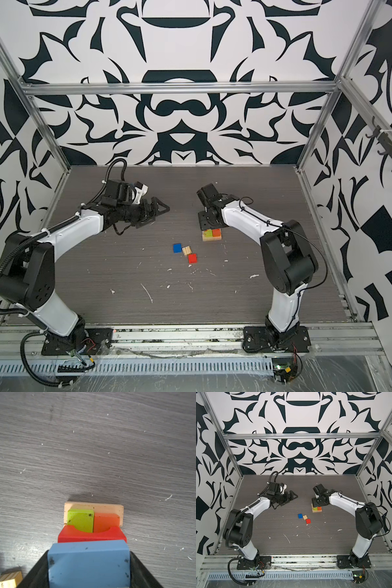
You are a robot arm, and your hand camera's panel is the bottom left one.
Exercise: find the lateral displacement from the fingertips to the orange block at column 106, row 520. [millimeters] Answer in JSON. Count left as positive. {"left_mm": -15}
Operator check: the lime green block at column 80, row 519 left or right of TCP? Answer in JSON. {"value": "left"}
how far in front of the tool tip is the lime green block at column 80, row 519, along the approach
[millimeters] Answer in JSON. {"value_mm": 38}
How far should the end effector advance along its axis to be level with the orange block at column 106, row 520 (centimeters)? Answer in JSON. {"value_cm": 3.8}
